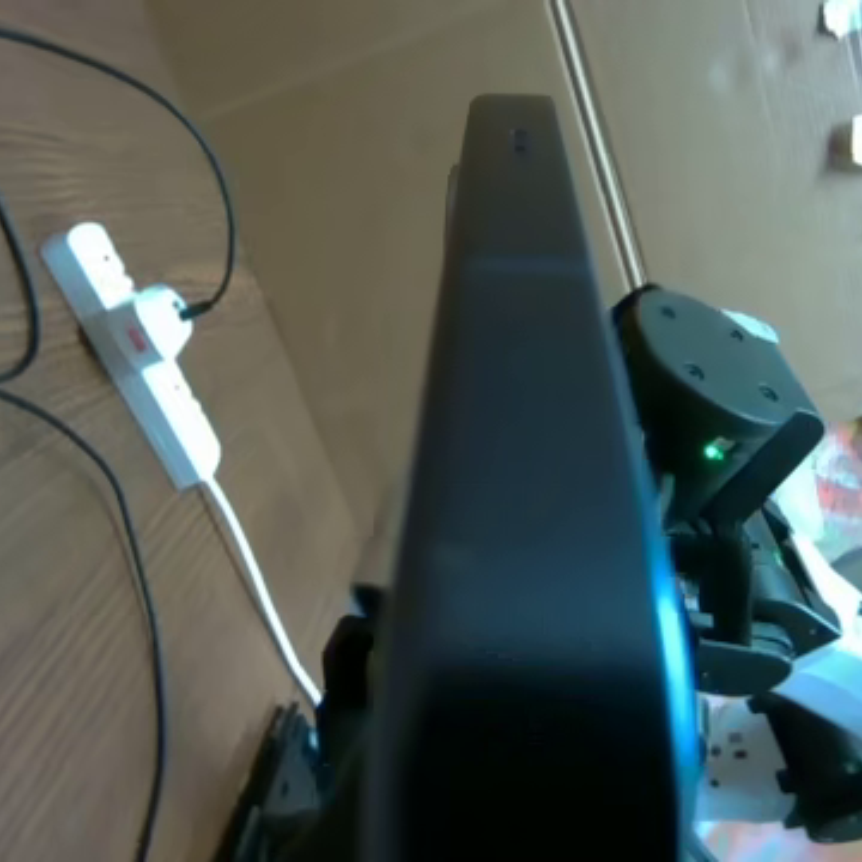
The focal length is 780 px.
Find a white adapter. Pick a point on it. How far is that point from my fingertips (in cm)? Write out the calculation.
Where the fingertips would meet: at (445, 707), depth ≈ 9.5 cm
White adapter: at (132, 322), depth ≈ 53.3 cm
Ahead = object depth - fingertip depth = 53.3 - 9.5 = 43.8 cm
Right of the fingertips ≈ -21.9 cm
Down from the fingertips ≈ -11.0 cm
Straight-line distance = sqrt(ahead^2 + right^2 + down^2) = sqrt(43.8^2 + (-21.9)^2 + (-11.0)^2) = 50.2 cm
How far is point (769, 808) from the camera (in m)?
0.449
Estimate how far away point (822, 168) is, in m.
0.868
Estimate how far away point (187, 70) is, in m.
0.883
